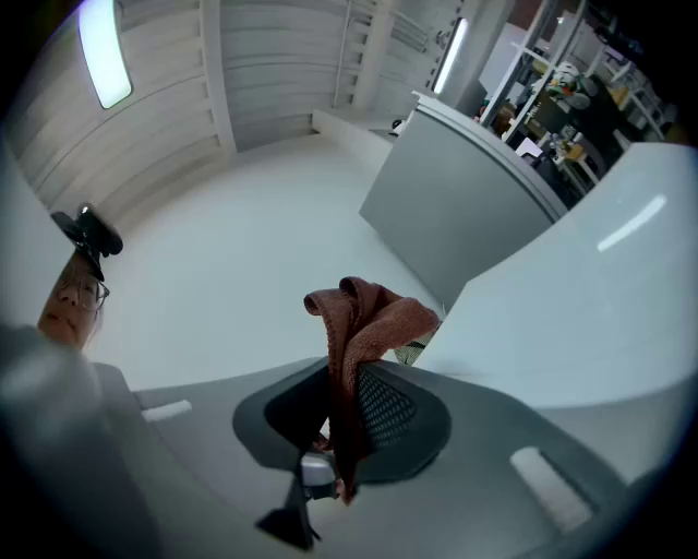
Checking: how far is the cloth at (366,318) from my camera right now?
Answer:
4.3 inches
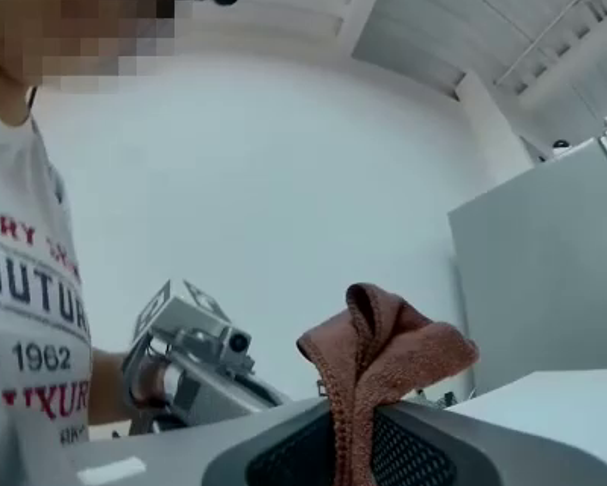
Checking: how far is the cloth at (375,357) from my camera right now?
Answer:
3.5 inches
